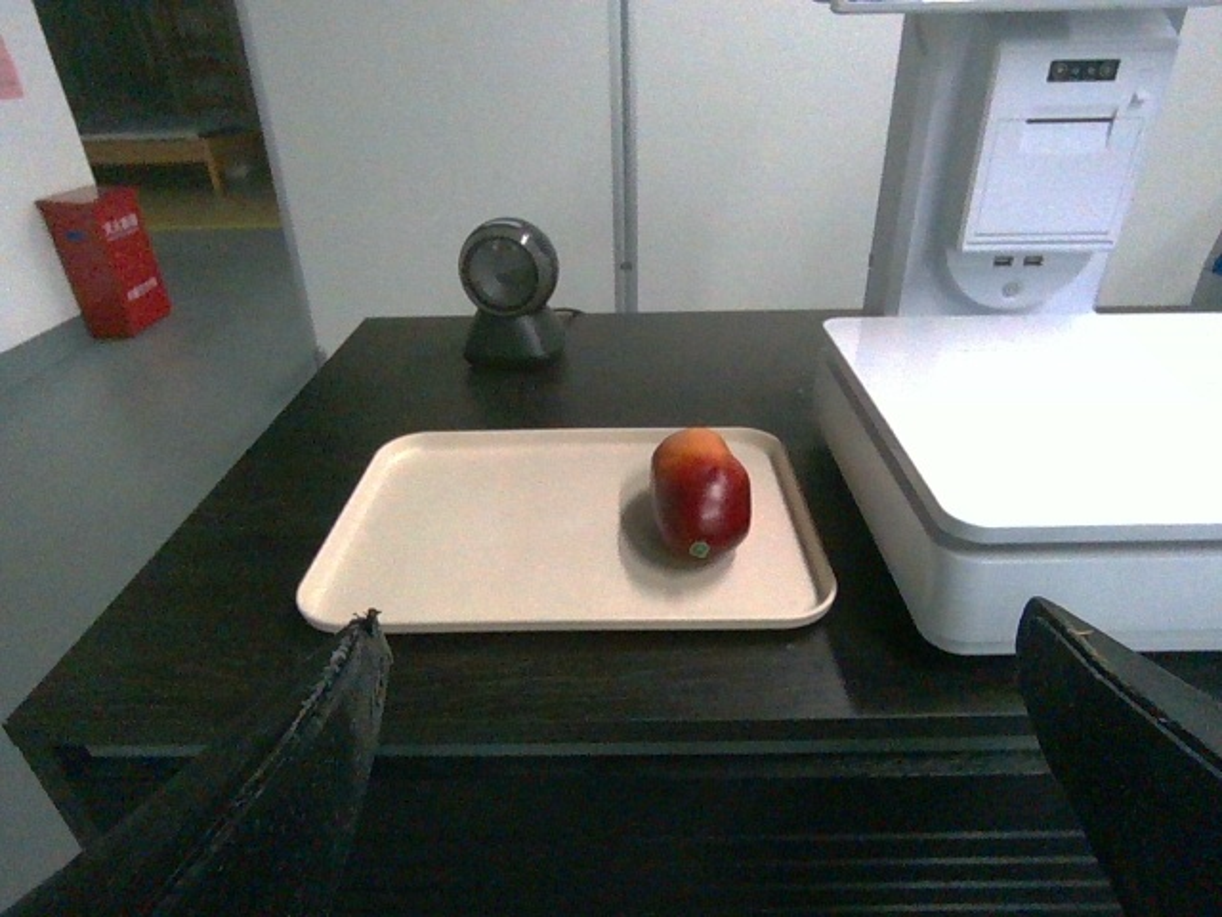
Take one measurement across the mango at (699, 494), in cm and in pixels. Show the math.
Physical size: about 5.9 cm
Edge pixels: (653, 501), (751, 487)
Size in the image = sqrt((751 - 653)^2 + (501 - 487)^2) = 99 px
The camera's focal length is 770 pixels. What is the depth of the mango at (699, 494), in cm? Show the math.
Depth = focal length * physical size / size in the image = 770 * 5.9 / 99 = 45.9 cm
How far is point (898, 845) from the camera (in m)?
0.389
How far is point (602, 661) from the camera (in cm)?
40.0
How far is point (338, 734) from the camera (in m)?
0.085
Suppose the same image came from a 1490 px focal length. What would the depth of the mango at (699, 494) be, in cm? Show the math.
Depth = focal length * physical size / size in the image = 1490 * 5.9 / 99 = 88.8 cm
